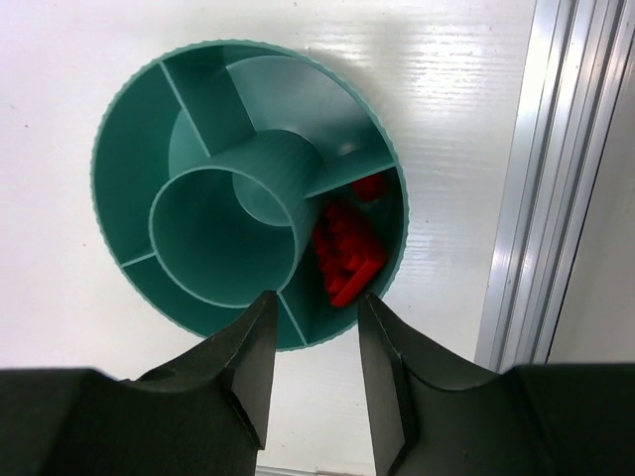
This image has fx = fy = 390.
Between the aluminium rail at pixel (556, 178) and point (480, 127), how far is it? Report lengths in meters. about 0.075m
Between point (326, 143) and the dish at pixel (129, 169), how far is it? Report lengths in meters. about 0.109m
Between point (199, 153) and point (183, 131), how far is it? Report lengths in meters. about 0.017m
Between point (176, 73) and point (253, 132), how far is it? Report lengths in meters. about 0.070m
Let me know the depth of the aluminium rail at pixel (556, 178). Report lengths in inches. about 10.4in
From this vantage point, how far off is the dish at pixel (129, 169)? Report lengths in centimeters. about 20.4cm
